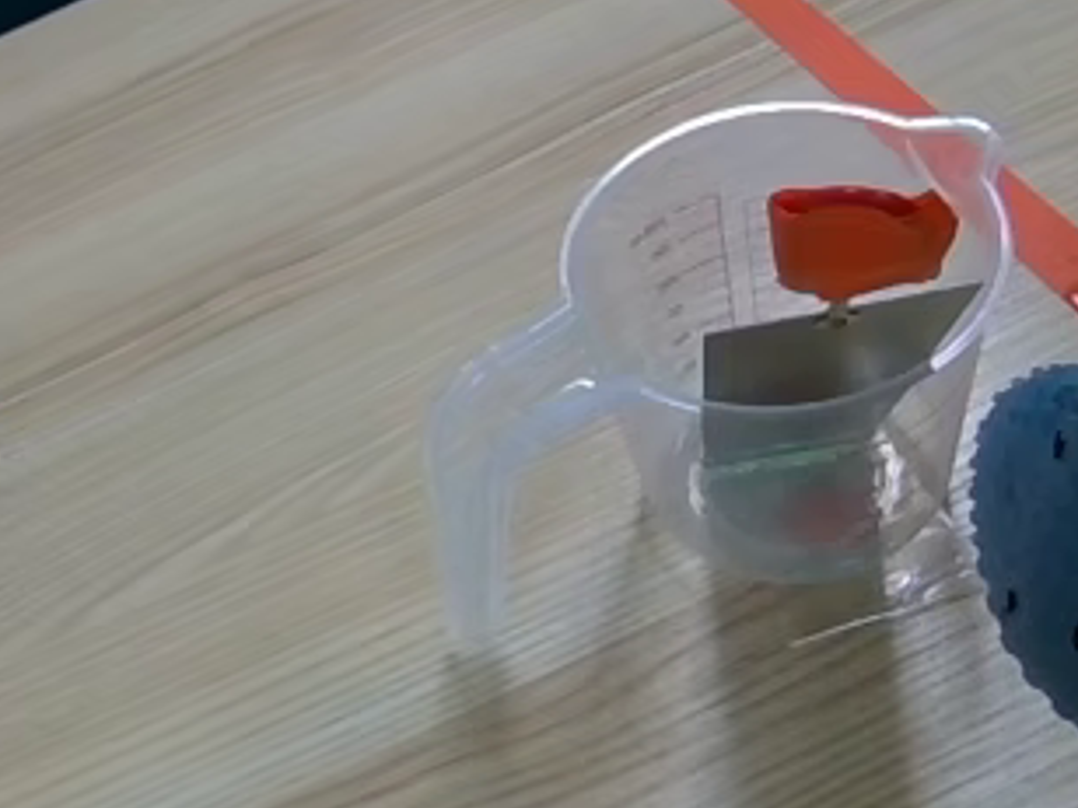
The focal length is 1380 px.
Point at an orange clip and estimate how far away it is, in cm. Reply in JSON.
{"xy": [845, 239], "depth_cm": 17.5}
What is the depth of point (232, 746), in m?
0.349
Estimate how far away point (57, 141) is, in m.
0.541
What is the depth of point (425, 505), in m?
0.381
